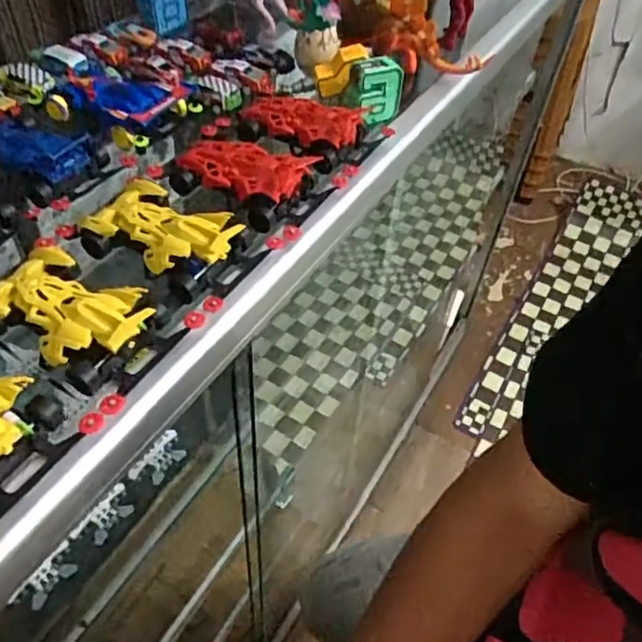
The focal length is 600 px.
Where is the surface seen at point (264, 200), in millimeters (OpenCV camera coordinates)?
(-44, -95, 475)

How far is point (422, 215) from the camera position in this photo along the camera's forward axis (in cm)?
221.9

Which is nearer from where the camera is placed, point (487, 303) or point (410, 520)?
point (410, 520)

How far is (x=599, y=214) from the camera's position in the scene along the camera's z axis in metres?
2.169

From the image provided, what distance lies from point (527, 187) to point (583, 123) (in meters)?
0.351

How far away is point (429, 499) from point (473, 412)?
0.300 m

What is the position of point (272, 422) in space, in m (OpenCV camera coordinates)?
(-0.125, 0.265, 1.610)

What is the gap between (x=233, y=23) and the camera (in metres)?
0.810

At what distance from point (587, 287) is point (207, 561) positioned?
153.0 centimetres

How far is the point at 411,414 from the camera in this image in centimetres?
165.7

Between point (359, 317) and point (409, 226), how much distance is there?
18.71 inches

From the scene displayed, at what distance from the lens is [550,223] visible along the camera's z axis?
7.439 ft

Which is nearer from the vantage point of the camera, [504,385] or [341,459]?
[341,459]

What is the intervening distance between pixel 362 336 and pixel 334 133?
134.5cm

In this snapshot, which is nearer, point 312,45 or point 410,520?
point 312,45

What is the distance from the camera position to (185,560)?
1230 millimetres

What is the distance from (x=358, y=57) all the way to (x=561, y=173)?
2.073 m

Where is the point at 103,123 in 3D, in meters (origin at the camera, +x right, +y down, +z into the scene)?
(-0.193, -0.176, 0.535)

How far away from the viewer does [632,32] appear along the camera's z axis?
6.959 ft

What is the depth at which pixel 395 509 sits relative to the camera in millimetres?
1464

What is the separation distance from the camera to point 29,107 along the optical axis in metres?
0.561

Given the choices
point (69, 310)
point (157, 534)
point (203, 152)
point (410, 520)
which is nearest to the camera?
point (69, 310)

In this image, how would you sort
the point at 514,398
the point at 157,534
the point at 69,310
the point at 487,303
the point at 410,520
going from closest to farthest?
the point at 69,310, the point at 157,534, the point at 410,520, the point at 514,398, the point at 487,303
